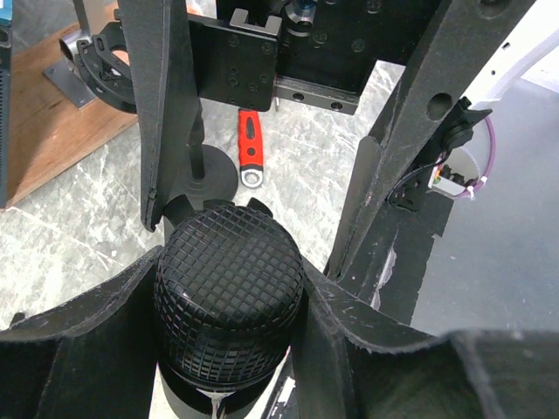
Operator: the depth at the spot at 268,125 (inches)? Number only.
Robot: 23.1
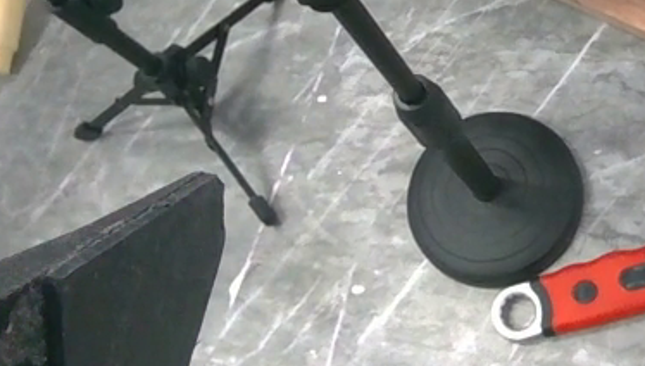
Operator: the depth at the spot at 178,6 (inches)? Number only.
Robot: 25.3
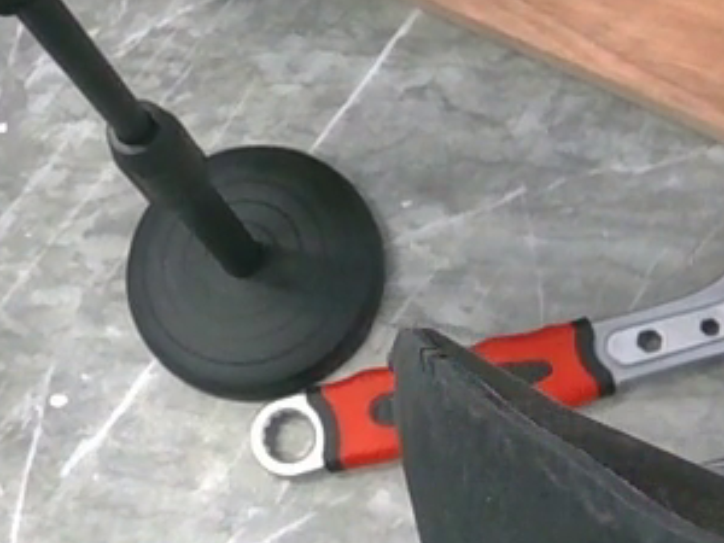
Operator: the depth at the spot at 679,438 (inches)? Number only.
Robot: 16.2
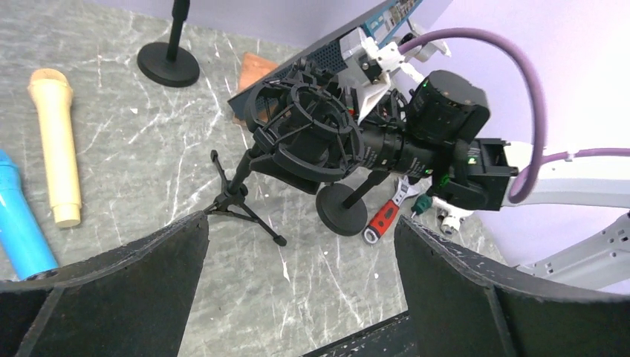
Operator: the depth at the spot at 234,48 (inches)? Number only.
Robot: 29.2
